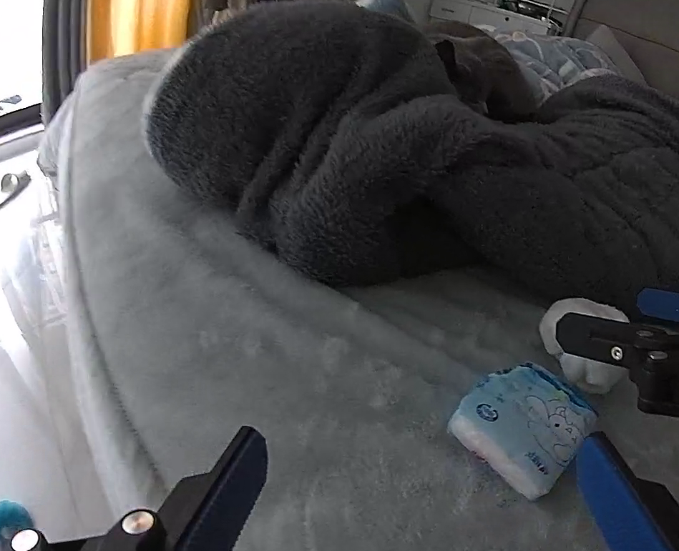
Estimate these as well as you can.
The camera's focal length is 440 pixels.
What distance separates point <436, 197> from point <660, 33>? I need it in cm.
193.6 cm
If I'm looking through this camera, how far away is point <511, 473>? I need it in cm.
16.3 cm
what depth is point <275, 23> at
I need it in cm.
26.1 cm
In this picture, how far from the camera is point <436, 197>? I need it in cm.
25.3 cm
